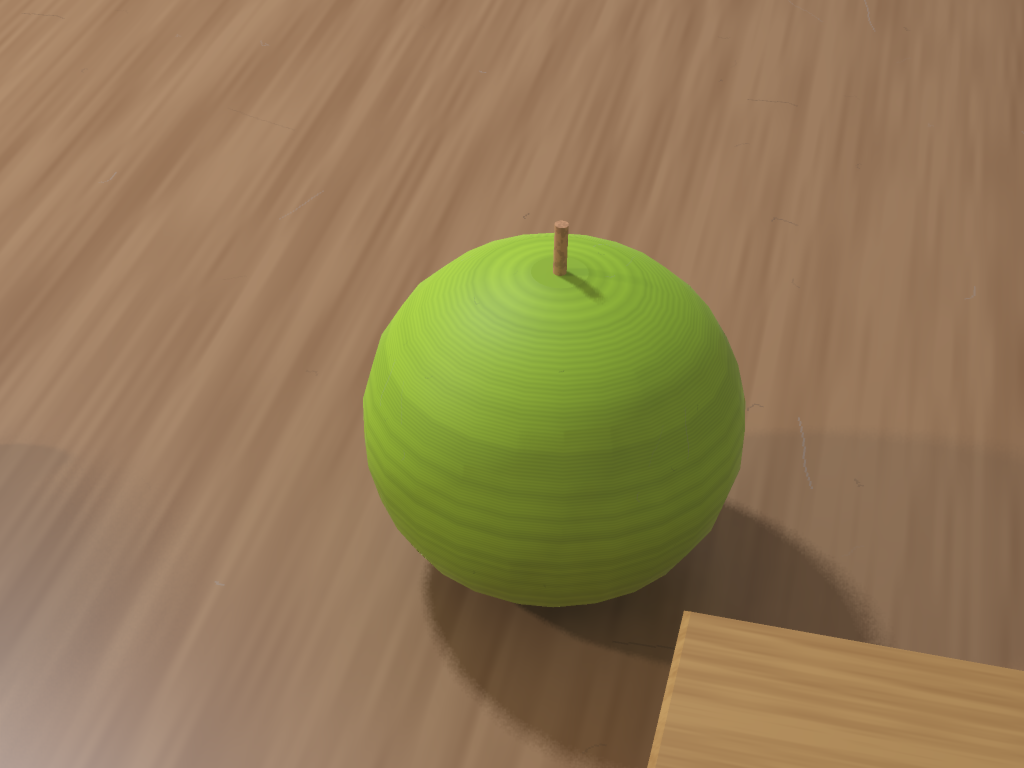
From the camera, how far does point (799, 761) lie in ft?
0.89

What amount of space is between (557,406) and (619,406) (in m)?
0.01

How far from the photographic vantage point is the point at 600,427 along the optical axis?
0.31 metres

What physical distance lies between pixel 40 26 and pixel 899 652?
1.211 ft

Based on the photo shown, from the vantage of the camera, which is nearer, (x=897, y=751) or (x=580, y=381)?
(x=897, y=751)

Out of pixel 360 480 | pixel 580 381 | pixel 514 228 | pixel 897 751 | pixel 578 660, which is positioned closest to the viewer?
pixel 897 751

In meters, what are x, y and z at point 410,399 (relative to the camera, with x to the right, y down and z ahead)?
(-0.018, 0.003, 0.321)

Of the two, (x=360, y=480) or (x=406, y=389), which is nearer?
(x=406, y=389)

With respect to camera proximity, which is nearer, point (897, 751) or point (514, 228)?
point (897, 751)

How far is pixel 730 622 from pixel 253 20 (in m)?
0.33

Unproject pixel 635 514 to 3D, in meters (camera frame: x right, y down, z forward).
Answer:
(0.022, 0.023, 0.317)

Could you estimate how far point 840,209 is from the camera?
1.560 feet

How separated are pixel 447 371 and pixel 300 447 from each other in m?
0.08

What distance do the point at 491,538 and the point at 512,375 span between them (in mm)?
30

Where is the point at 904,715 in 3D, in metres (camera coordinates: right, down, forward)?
(0.061, 0.052, 0.279)

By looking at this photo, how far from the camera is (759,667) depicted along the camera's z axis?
0.29 meters

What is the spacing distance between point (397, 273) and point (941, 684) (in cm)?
20.3

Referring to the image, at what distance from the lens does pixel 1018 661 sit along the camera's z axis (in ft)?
1.13

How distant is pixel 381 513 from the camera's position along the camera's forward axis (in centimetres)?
37.5

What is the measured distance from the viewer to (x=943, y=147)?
50.3cm

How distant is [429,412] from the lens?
318 millimetres

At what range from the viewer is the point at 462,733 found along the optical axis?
0.33 m

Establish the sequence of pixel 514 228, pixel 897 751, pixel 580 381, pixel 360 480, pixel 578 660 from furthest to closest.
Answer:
pixel 514 228 → pixel 360 480 → pixel 578 660 → pixel 580 381 → pixel 897 751
